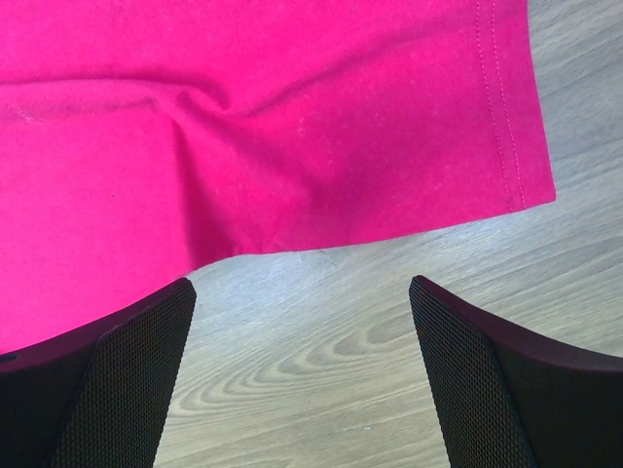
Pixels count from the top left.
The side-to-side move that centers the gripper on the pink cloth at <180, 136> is 67 mm to the left.
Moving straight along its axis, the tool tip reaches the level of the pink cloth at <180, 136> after 97 mm.
